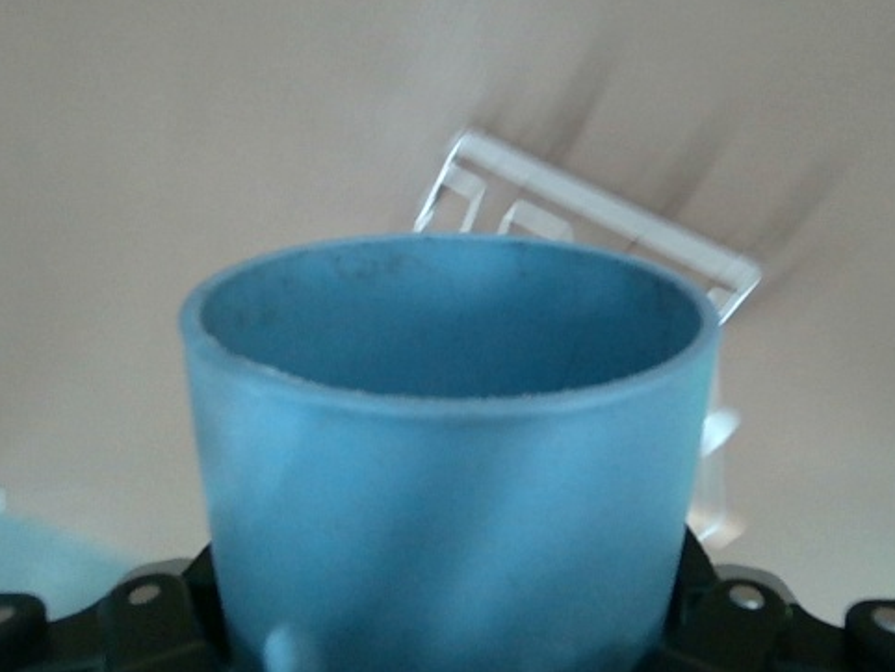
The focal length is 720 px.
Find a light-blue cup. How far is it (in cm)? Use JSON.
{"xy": [448, 426], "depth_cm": 9.1}
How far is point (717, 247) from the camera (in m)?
0.492
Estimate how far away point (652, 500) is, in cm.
11.2
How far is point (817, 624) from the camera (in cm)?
10.9
